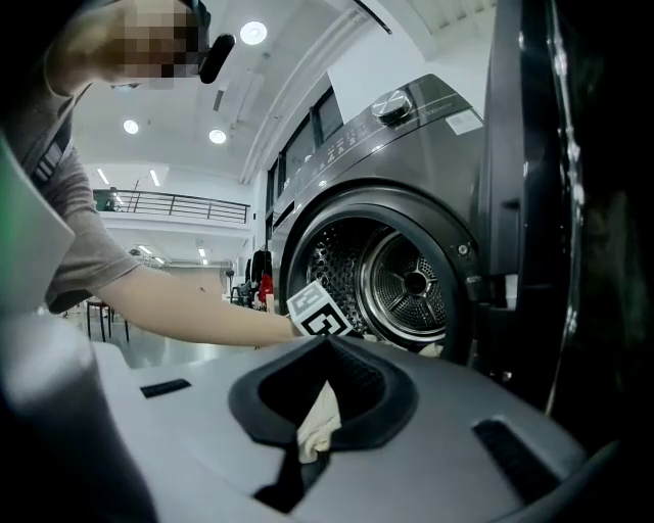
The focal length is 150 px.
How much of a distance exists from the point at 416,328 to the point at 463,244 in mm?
579

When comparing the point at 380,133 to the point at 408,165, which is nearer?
the point at 408,165

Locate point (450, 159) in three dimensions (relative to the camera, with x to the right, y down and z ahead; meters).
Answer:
(0.143, -0.115, 0.130)

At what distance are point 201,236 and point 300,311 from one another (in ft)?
18.032

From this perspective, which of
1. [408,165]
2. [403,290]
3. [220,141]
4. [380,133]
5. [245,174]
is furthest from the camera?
[245,174]

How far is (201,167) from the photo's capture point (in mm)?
3994

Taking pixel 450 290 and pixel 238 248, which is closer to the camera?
pixel 450 290

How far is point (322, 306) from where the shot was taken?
0.215 metres

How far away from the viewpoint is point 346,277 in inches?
26.96

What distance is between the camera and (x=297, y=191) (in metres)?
0.376

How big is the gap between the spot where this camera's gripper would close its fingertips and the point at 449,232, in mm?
171

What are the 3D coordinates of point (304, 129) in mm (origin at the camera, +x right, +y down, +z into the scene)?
(-535, -3285, 3180)

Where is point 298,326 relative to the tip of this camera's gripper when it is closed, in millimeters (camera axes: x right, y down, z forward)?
(-31, 42, 101)

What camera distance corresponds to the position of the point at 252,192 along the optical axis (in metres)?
5.166

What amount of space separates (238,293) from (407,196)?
11.547 ft

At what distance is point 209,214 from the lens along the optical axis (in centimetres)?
424.1

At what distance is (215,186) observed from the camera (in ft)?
14.548

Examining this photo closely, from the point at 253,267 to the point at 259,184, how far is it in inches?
117.99

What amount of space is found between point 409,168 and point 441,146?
0.050 m

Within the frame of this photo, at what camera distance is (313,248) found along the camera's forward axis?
1.283 feet

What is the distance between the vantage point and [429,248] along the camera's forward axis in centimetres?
16.3

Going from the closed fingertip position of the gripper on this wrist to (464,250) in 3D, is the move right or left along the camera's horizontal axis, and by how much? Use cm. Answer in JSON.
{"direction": "right", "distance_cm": 15.3}

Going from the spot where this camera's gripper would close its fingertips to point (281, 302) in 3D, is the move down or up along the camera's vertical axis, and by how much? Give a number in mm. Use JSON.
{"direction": "down", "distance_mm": 74}

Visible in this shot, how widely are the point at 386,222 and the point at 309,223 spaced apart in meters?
0.194

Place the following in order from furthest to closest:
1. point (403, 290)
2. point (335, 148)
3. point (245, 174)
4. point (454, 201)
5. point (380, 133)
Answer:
point (245, 174), point (403, 290), point (335, 148), point (380, 133), point (454, 201)

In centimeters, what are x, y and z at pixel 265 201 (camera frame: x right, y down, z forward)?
(-187.5, -181.1, 446.8)

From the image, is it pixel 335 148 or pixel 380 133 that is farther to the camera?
pixel 335 148
